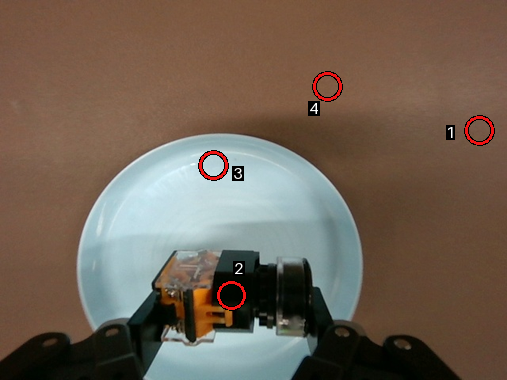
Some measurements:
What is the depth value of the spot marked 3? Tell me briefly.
7.8 inches.
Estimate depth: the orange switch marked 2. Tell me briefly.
Approximately 4.9 inches.
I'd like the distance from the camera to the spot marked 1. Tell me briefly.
Somewhere near 8.3 inches.
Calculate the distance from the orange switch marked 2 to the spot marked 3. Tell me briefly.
My estimate is 3.8 inches.
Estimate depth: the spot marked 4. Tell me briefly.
Approximately 7.9 inches.
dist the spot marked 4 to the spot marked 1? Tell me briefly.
I get 4.4 inches.
